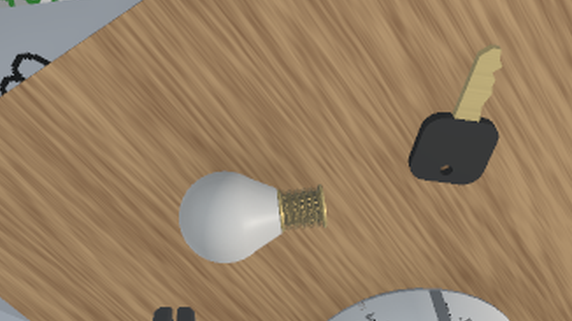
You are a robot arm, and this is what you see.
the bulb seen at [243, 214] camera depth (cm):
22.2
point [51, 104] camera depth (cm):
22.2
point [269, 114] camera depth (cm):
23.0
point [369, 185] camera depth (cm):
24.9
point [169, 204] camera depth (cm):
24.8
